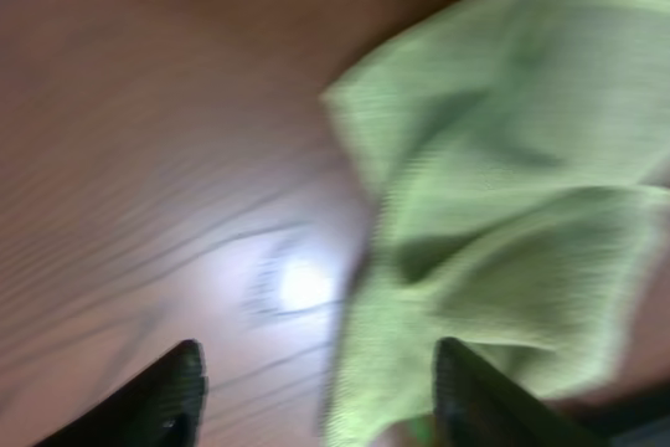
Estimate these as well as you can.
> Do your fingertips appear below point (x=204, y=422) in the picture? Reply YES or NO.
NO
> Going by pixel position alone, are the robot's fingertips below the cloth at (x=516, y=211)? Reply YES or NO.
YES
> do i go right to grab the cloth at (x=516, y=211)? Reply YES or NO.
YES
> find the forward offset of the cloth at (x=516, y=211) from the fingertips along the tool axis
109 mm
